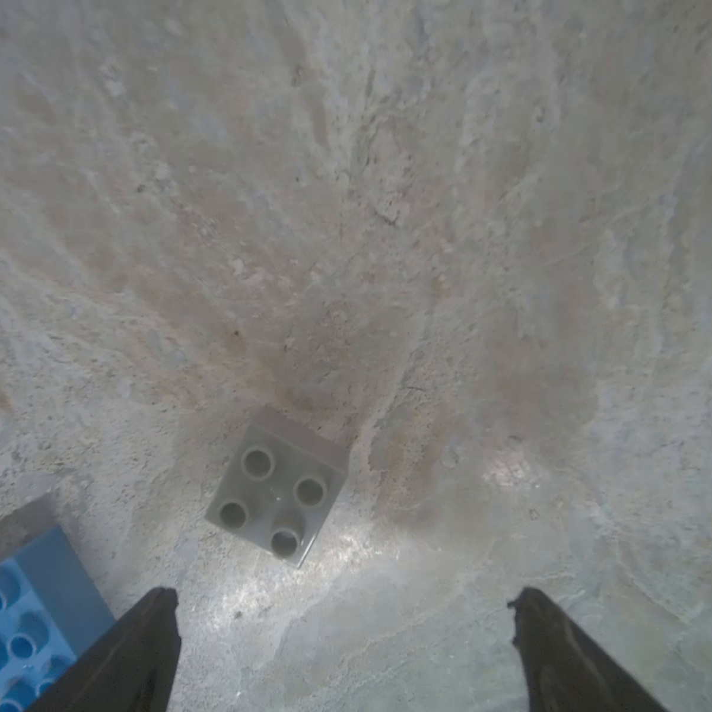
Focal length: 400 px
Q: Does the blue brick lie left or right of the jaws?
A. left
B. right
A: A. left
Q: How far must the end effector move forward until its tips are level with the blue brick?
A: 1.7cm
